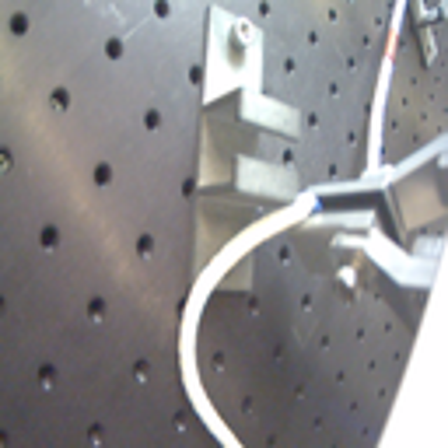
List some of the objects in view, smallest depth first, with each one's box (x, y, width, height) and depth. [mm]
metal bracket: [192, 7, 109, 283]; 118 mm
silver screw: [231, 18, 25, 34]; 145 mm
white cable: [368, 0, 42, 175]; 213 mm

